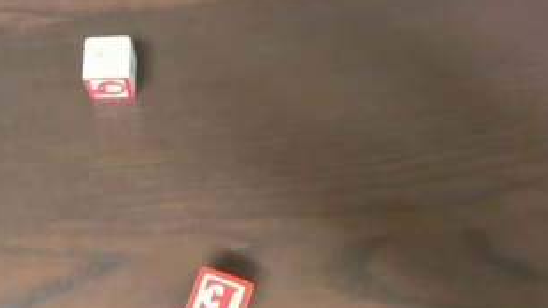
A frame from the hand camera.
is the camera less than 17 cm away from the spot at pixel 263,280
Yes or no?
No
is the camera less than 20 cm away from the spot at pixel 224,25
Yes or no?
No
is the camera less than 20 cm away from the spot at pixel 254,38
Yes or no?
No
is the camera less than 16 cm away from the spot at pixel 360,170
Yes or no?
No
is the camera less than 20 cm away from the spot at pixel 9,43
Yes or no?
No
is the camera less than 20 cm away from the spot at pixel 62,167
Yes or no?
No
